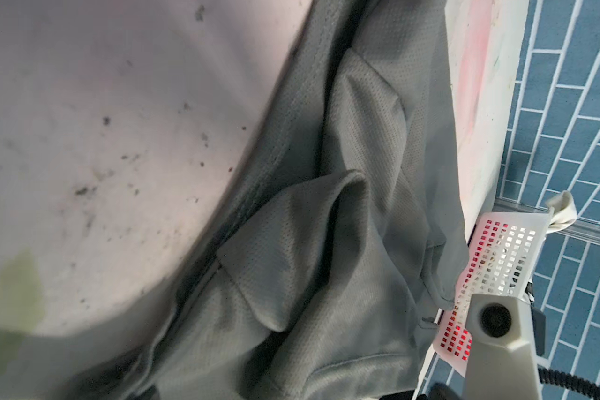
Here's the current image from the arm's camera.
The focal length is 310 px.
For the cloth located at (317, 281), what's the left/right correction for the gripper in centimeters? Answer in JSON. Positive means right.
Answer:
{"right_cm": 1.1}
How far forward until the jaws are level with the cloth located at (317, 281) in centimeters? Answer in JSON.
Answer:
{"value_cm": 3.7}
